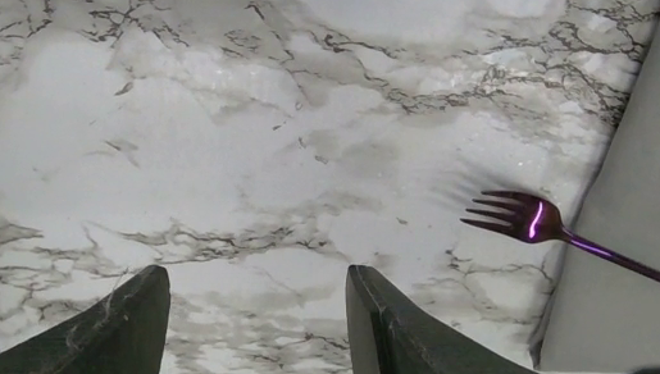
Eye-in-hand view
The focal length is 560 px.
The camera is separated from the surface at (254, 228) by 0.272 m.
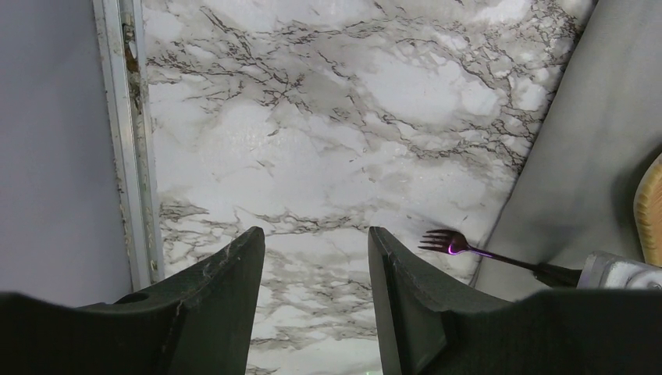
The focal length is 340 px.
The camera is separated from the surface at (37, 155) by 0.201 m.
